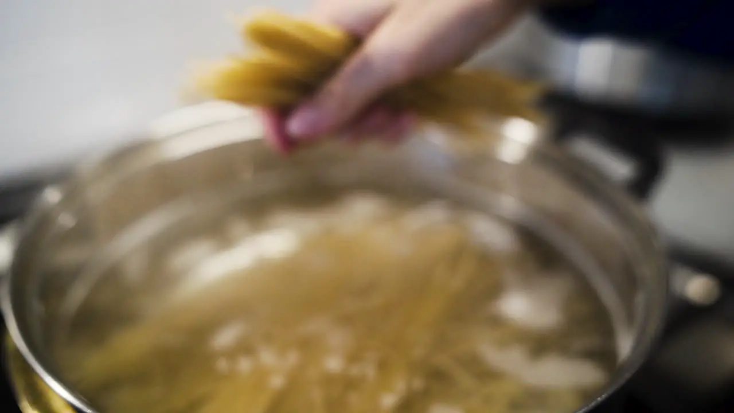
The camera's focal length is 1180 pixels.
[INFO] the bundle of spaghetti at (327, 50) width estimate: 4 cm.
[INFO] estimated depth of the pot handle at (615, 152): 80 cm.
[INFO] distance from camera to the bundle of spaghetti at (327, 50): 67 cm.
